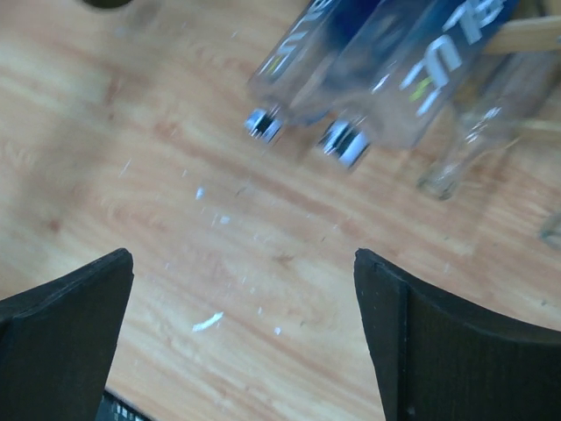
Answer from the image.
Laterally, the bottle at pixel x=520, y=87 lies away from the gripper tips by 22 centimeters right.
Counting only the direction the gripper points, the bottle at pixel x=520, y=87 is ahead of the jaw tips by 19 centimeters.
